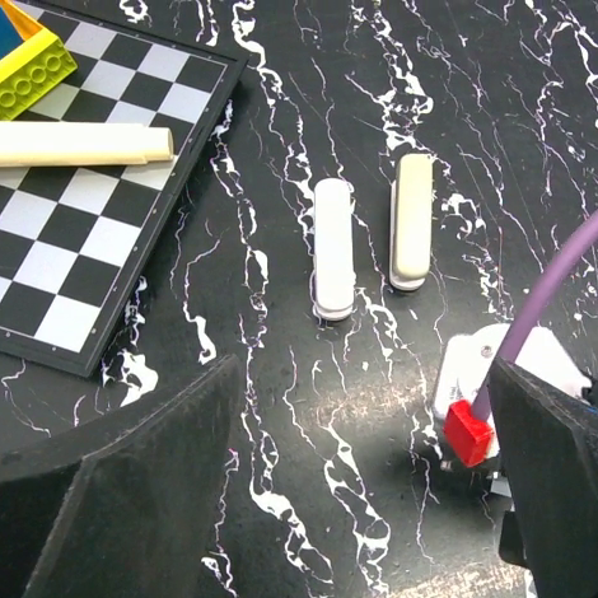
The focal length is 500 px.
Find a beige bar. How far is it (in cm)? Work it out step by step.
Pixel: (1, 143)
Opposite edges: (72, 122), (72, 164)
Size in the image = 164 - 122 = 42 px
Physical size ~ 3.3 cm
Distance from the camera = focal length * physical size / size in the image = 500 * 3.3 / 42 = 39.3 cm
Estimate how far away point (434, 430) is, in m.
0.385
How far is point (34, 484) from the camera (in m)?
0.059
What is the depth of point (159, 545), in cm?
9.5
